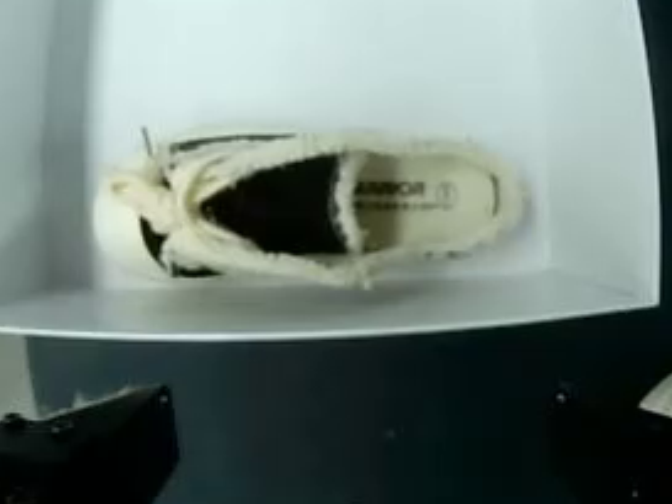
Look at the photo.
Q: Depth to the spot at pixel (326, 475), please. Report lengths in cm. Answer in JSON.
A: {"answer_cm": 35.8}
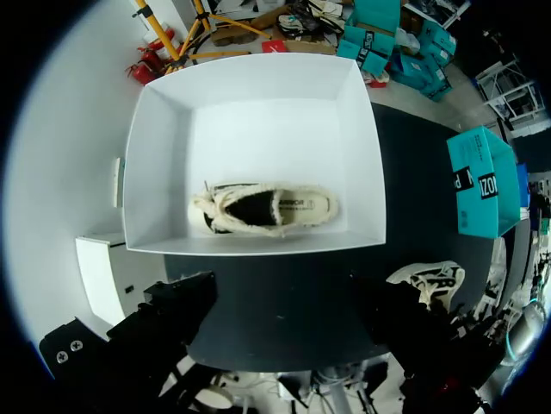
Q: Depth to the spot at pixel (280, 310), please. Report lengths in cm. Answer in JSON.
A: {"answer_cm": 34.5}
